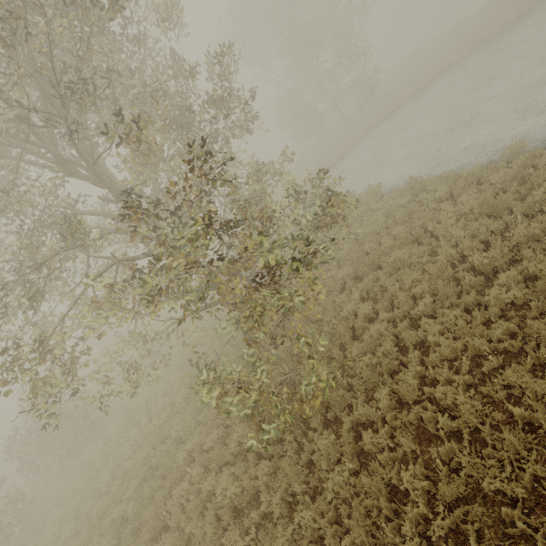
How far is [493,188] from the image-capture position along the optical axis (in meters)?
8.95

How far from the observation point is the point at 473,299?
6.60 metres

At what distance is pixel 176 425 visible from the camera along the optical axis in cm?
1080

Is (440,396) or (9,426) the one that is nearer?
(440,396)

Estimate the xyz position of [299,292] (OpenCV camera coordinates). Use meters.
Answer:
(0.53, 0.38, 5.39)

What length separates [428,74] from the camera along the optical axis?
24.6 m

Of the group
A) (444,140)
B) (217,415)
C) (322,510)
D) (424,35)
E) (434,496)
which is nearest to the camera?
(434,496)

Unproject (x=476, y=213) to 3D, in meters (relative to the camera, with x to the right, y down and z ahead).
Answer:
(6.49, -1.89, 8.70)

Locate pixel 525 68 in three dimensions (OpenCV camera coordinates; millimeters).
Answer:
(13471, -10882, 14539)

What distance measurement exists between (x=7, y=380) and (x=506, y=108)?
68.2ft

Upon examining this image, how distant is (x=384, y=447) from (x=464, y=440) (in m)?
1.74

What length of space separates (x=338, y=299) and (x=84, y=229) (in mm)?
7782

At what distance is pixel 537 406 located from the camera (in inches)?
171

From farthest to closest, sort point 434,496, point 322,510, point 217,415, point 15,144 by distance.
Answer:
point 217,415
point 15,144
point 322,510
point 434,496

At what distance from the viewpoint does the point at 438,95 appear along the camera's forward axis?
20250 millimetres

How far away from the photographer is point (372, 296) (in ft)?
30.7

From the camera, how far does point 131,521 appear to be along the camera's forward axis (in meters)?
8.45

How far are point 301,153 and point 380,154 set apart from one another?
2340 cm

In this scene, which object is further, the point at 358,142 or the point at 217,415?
the point at 358,142

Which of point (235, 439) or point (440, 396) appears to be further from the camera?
point (235, 439)

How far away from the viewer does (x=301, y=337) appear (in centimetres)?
617

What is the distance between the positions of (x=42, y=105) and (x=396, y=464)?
11205mm
